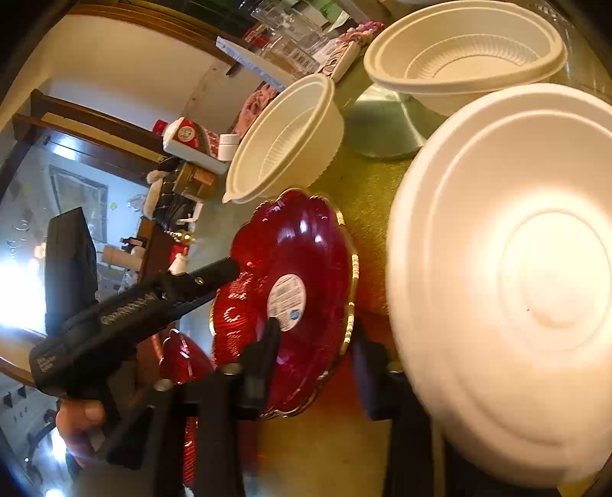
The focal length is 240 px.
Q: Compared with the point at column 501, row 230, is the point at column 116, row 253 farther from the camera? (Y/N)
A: Y.
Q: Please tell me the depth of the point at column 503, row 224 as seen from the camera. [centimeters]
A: 7.4 cm.
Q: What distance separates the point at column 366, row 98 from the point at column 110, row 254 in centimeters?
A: 138.8 cm.
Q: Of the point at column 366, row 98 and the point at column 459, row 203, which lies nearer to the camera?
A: The point at column 459, row 203.
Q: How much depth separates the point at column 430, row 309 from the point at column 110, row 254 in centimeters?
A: 87.3 cm.
